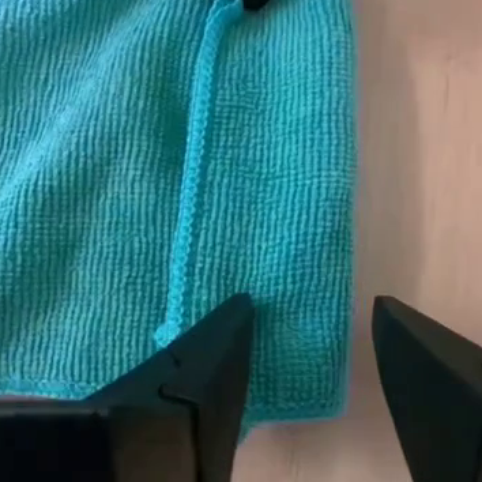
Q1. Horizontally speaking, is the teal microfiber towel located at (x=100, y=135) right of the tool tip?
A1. no

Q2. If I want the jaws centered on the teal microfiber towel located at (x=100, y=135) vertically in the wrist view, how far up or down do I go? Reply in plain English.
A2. The gripper's vertical error to the teal microfiber towel located at (x=100, y=135), expressed in its own frame, is 4.2 centimetres up.

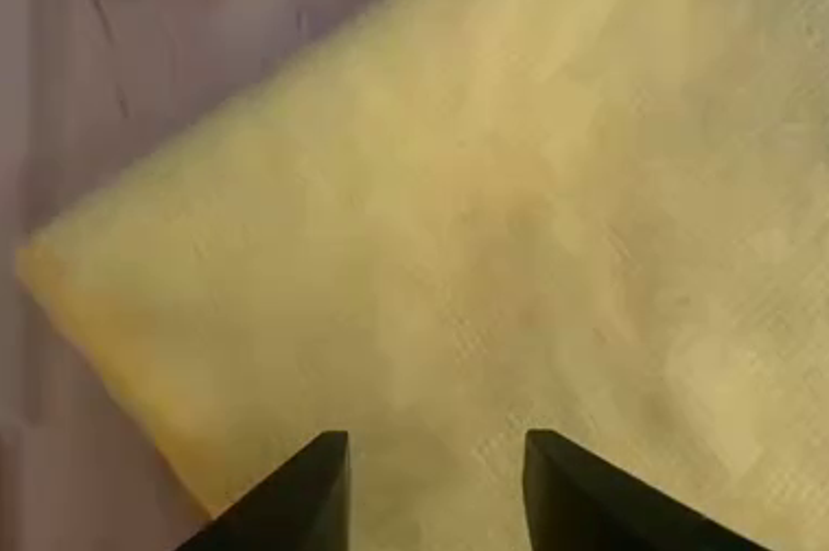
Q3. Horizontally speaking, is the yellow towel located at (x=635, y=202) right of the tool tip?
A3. yes

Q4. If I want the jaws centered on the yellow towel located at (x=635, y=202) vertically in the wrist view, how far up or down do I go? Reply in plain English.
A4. The gripper's vertical error to the yellow towel located at (x=635, y=202), expressed in its own frame, is 3.3 centimetres up.

